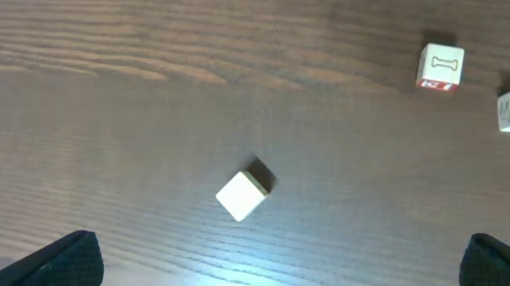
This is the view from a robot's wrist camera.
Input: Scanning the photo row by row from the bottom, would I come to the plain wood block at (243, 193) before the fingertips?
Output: No.
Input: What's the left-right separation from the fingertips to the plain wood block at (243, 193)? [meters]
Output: 0.028 meters left.
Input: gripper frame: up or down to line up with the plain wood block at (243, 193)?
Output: Down.
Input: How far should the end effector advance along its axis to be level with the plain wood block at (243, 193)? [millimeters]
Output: Approx. 194 millimeters.
